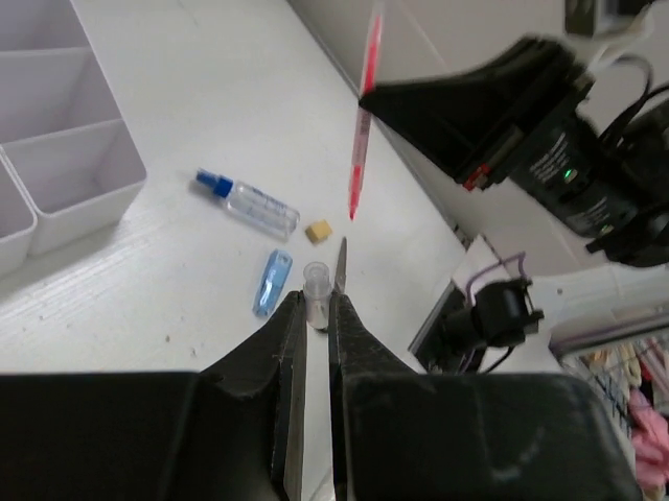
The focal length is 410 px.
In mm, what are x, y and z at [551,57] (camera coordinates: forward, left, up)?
(239, -126, 117)

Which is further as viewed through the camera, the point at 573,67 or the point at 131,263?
the point at 131,263

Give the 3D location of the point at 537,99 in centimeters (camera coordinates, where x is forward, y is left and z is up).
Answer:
(24.9, -12.3, 9.6)

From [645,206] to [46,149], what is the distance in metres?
0.443

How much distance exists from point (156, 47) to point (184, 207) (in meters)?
0.230

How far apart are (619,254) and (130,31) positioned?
576 millimetres

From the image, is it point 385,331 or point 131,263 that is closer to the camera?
point 131,263

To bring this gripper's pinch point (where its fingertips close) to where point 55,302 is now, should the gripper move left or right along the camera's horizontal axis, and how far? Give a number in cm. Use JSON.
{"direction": "left", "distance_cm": 22.2}

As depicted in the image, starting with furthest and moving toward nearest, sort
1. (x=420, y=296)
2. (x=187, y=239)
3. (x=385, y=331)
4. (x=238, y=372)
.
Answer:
(x=420, y=296) → (x=385, y=331) → (x=187, y=239) → (x=238, y=372)

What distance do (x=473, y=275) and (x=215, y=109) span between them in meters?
0.530

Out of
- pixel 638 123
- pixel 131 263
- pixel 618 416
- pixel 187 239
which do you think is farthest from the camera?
pixel 618 416

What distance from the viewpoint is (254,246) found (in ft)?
1.569

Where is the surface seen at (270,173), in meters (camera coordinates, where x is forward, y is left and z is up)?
(0.545, 0.090, 0.110)

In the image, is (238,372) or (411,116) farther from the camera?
(411,116)

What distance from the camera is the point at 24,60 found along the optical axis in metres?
0.282

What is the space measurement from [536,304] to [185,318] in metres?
0.423

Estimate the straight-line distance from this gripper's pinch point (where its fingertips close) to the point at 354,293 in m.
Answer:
0.407

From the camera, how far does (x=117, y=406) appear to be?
0.108ft

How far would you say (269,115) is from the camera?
23.42 inches

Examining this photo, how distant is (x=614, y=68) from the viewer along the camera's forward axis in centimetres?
62.7

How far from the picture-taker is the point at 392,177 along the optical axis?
74.5 cm

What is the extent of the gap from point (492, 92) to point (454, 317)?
1.386ft

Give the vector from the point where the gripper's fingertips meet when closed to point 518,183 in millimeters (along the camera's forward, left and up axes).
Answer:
(142, -136, 69)

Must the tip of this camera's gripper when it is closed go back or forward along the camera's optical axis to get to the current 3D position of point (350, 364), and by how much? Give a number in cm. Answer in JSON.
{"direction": "back", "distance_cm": 6.8}

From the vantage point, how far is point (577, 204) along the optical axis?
0.946 ft

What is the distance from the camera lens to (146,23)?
0.517 m

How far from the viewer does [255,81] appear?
0.608 metres
